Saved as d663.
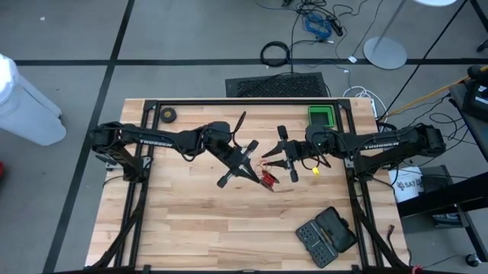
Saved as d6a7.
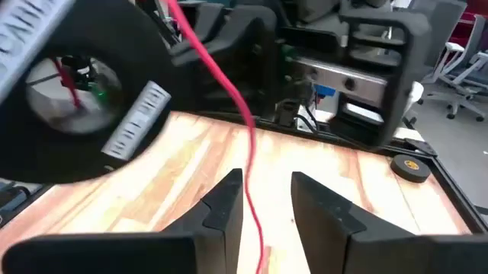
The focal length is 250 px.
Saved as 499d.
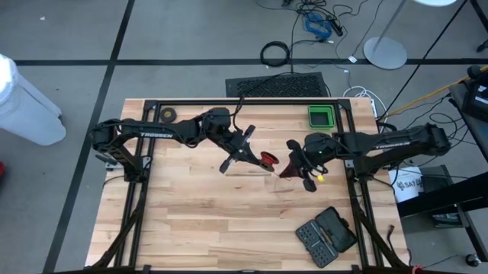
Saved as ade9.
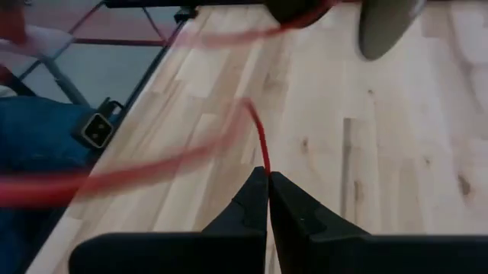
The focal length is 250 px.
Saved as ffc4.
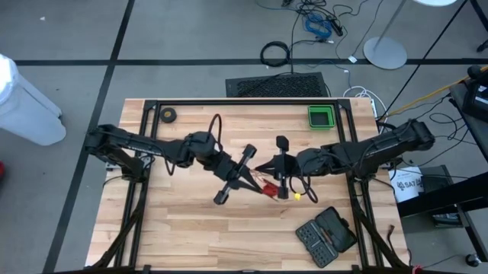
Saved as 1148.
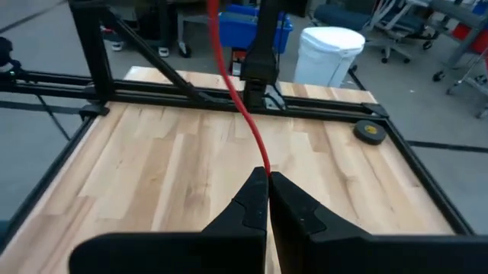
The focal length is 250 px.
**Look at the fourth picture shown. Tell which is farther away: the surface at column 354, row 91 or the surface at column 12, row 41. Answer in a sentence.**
I'd go with the surface at column 12, row 41.

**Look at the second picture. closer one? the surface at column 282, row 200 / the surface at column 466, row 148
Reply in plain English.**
The surface at column 282, row 200, by the look of it.

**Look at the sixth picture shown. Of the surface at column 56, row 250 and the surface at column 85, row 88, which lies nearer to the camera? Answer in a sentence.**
The surface at column 56, row 250 is closer to the camera.

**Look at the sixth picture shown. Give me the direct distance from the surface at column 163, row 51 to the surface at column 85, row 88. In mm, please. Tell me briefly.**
Just about 1957 mm.

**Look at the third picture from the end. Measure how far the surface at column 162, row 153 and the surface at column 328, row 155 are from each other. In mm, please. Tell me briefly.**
Close to 244 mm.

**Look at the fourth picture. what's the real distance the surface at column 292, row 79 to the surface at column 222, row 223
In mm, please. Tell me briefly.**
Somewhere around 393 mm.

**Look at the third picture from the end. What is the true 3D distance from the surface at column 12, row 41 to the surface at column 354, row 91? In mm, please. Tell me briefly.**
887 mm

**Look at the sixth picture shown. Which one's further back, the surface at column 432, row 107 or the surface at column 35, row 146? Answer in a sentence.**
It's the surface at column 432, row 107.

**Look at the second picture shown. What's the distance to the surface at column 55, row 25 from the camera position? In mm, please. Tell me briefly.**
Close to 60 mm.

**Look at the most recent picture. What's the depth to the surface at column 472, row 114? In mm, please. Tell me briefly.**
Roughly 2384 mm.

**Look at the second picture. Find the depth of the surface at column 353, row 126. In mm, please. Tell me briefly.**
Roughly 116 mm.

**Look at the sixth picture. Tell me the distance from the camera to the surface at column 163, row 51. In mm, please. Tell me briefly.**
2357 mm or so.

